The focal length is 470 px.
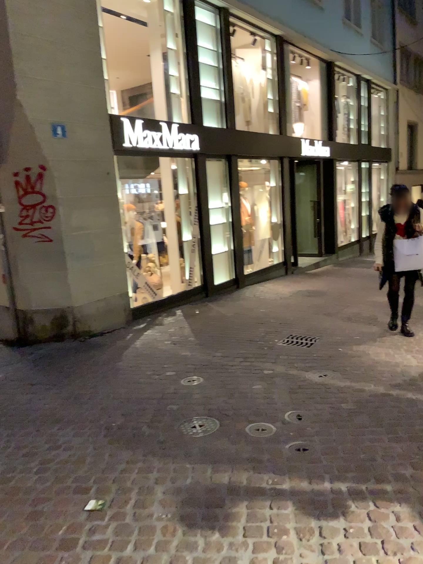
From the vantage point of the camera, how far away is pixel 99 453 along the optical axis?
292cm

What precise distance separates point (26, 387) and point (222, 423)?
1.90 meters

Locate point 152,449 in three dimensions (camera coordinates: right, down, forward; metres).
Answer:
(-0.37, 1.09, 2.95)

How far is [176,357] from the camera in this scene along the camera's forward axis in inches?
192

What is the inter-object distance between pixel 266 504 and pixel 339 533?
1.25ft

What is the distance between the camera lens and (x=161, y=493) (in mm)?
2467

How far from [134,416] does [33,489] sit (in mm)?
986

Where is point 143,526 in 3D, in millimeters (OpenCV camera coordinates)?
(-317, 1180, 2209)

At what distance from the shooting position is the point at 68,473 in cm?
271

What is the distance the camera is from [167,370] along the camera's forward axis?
14.7 ft

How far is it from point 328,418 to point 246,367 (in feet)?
4.29

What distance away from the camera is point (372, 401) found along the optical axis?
346cm

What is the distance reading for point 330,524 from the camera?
2.14 meters

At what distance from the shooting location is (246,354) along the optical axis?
15.9 ft

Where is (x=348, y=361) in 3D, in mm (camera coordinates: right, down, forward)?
(1293, 804, 4410)

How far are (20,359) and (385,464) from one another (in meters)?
3.79

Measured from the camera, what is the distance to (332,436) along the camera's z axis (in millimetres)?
2982
